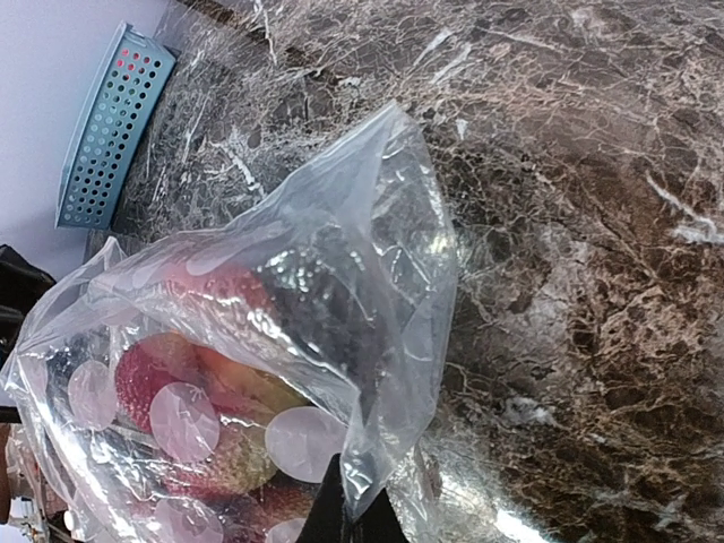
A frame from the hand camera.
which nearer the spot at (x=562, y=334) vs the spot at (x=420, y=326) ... spot at (x=562, y=334)
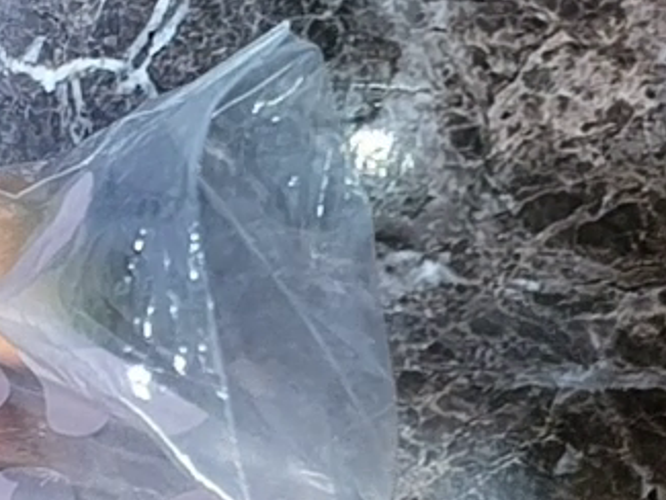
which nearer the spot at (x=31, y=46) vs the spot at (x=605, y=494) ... spot at (x=605, y=494)
